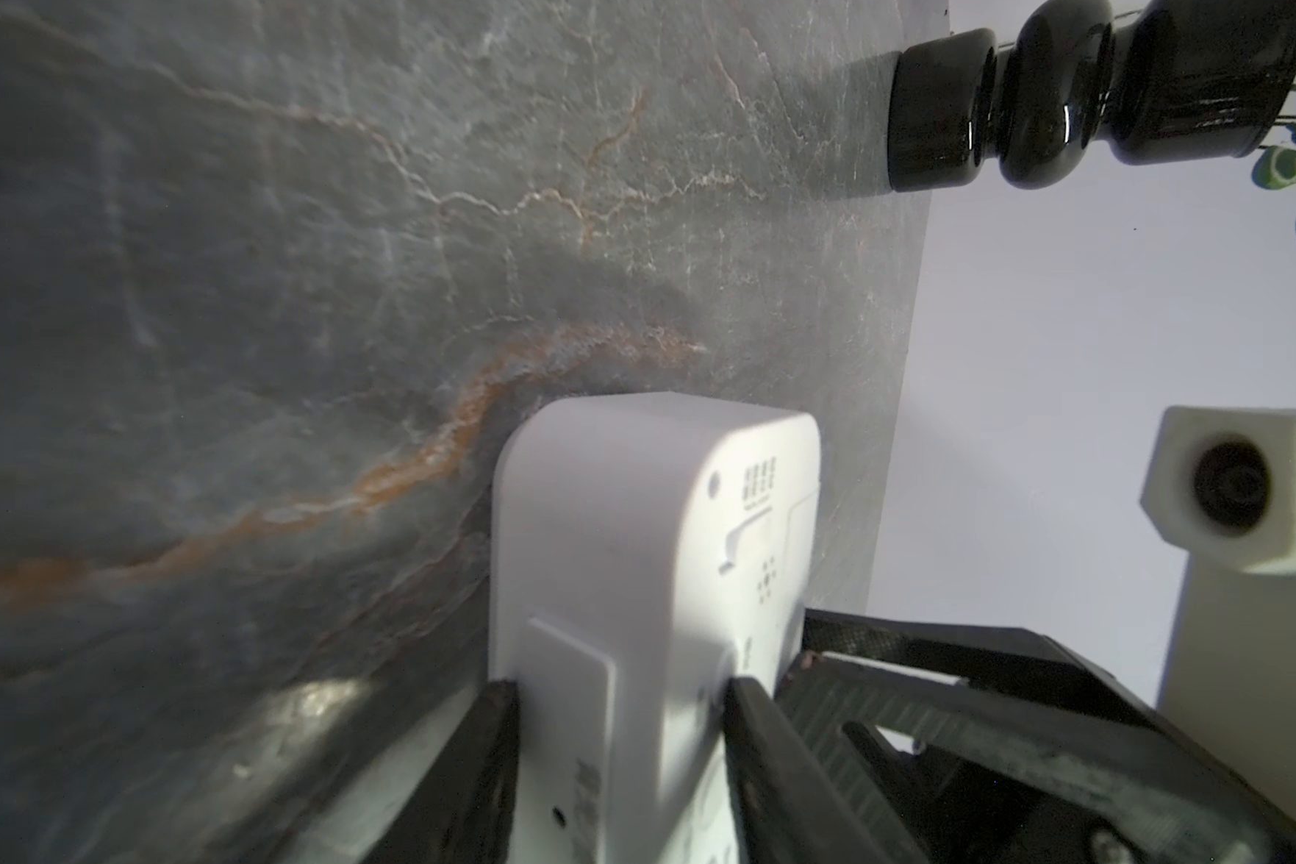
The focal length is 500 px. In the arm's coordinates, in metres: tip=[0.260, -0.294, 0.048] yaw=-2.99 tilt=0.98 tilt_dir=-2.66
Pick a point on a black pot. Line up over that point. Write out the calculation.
Black pot: pixel (1043, 107)
Where the gripper would land: (610, 707)
Gap right in the picture: about 0.351 m
Gap up in the picture: about 0.186 m
Picture right, in the arm's axes = (cos(yaw), sin(yaw)) = (cos(-2.99), sin(-2.99)) = (-0.989, -0.151)
Picture up, in the arm's axes = (-sin(yaw), cos(yaw)) = (0.151, -0.989)
Move = gap right * picture right + gap up * picture up = 0.351 * (-0.989, -0.151) + 0.186 * (0.151, -0.989) = (-0.319, -0.237) m
Target = tip + move = (0.260, -0.294) + (-0.319, -0.237) = (-0.059, -0.531) m
Length of the move = sqrt((-0.319)^2 + (-0.237)^2) = 0.397 m
Lined up before moving (within 0.02 m)? 0.397 >= 0.02, so no
